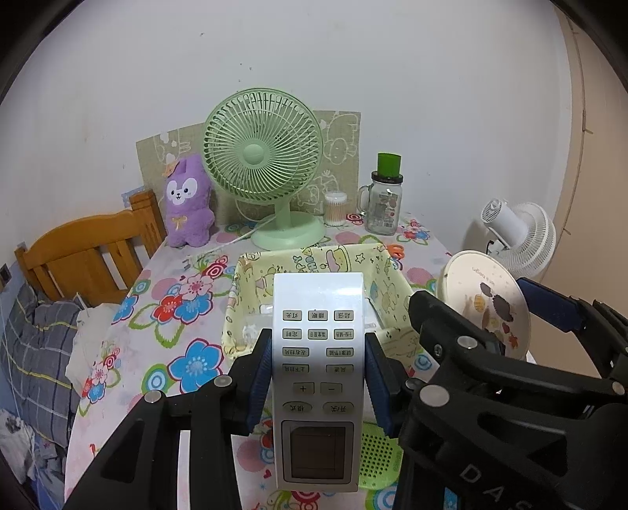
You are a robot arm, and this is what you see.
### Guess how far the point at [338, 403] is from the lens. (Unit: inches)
4

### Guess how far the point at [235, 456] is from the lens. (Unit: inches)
7

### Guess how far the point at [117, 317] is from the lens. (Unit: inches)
13

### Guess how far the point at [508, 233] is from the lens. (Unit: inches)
22

